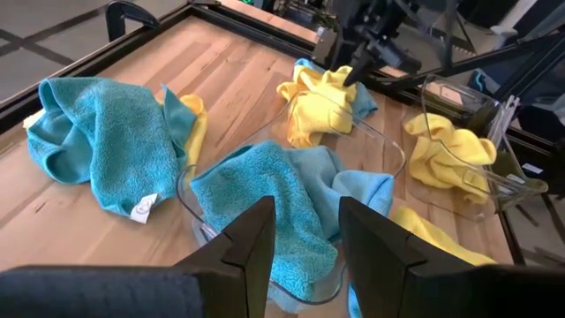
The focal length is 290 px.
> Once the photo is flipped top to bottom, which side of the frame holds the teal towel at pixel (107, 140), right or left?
left
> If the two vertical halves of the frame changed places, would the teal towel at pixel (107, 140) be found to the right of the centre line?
yes
